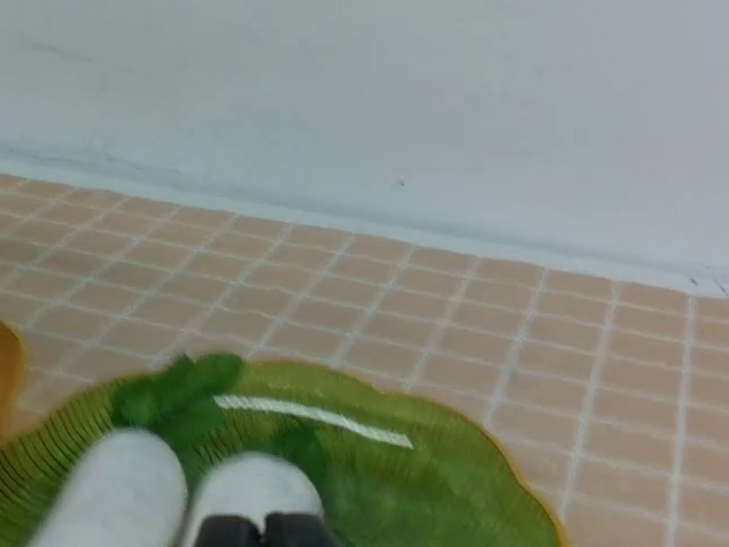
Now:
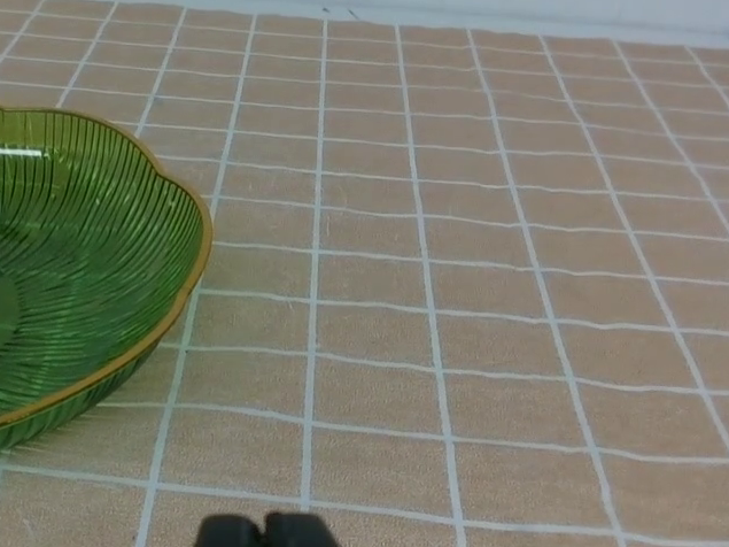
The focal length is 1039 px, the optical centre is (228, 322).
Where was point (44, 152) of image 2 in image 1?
[409, 438]
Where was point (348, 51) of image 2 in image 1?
[715, 335]
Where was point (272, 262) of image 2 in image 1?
out of view
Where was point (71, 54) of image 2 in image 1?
[433, 312]
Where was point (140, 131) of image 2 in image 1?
[494, 407]
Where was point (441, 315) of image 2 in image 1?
out of view
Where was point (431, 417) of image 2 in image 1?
out of view
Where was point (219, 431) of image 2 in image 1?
out of view
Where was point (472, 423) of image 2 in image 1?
out of view
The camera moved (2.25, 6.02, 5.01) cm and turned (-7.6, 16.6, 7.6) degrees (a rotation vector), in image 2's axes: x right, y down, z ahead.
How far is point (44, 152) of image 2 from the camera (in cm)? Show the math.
Same point in image 1: (409, 438)
Lens distortion: small
With the camera's turn undone = (409, 438) rotated by (7.6, -16.6, -7.6) degrees = (110, 294)
Parallax in y = 294 - 152 = 142 px
Pixels from centre = 294 - 322 = -28 px
Depth = (focal length · move down - pixels from centre · move ahead) / parallax = (1039 · 6.02 - (-28) · 5.01) / 142 = (6254.78 - (-140.28)) / 142 = 6395.06 / 142 = 45.0 cm
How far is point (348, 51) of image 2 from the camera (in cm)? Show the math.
Same point in image 1: (715, 335)
Lens distortion: small
With the camera's turn undone = (715, 335) rotated by (7.6, -16.6, -7.6) degrees = (376, 160)
Parallax in y = 160 - 51 = 109 px
Pixels from centre = 160 - 322 = -162 px
Depth = (focal length · move down - pixels from centre · move ahead) / parallax = (1039 · 6.02 - (-162) · 5.01) / 109 = (6254.78 - (-811.62)) / 109 = 7066.4 / 109 = 64.8 cm
